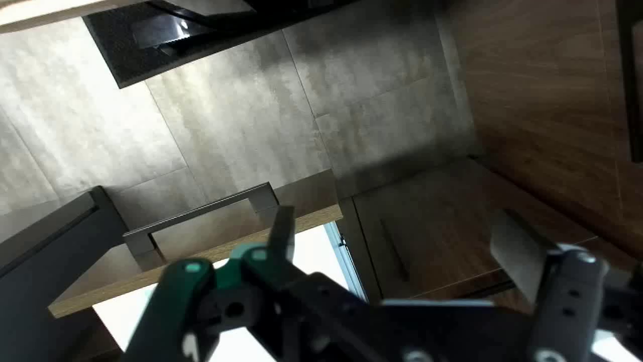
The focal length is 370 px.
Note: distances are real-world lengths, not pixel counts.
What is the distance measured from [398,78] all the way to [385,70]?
0.05 meters

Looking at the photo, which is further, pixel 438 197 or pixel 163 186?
pixel 163 186

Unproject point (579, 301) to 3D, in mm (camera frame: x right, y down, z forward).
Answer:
(61, 29, 89)

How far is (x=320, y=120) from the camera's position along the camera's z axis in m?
1.21

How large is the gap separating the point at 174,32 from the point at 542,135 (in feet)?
3.26

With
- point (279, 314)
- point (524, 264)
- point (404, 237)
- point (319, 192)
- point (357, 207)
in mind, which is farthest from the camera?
point (357, 207)

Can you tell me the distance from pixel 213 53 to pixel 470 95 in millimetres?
787

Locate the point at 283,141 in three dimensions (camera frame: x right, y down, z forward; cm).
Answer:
(-13.5, -13.7, 122.5)

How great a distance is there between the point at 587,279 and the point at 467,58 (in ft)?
3.45

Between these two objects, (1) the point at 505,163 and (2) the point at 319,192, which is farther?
(1) the point at 505,163

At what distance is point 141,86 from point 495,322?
4.186 feet

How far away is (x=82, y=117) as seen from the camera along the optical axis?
3.872ft

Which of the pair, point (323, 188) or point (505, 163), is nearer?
point (323, 188)

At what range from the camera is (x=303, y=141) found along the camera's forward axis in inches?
48.27

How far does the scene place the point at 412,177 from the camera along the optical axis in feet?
3.87

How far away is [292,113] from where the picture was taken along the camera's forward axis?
3.928 feet

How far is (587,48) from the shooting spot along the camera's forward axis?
1.847 ft

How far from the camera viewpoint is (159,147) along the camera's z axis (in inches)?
47.97

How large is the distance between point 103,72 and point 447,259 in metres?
1.12

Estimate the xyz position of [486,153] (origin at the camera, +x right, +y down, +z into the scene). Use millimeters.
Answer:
(478, -87, 1084)

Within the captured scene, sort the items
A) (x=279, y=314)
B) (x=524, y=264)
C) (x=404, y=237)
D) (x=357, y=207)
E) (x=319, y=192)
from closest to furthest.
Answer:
1. (x=279, y=314)
2. (x=524, y=264)
3. (x=319, y=192)
4. (x=404, y=237)
5. (x=357, y=207)

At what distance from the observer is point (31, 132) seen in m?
1.19

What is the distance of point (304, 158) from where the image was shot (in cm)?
124.5
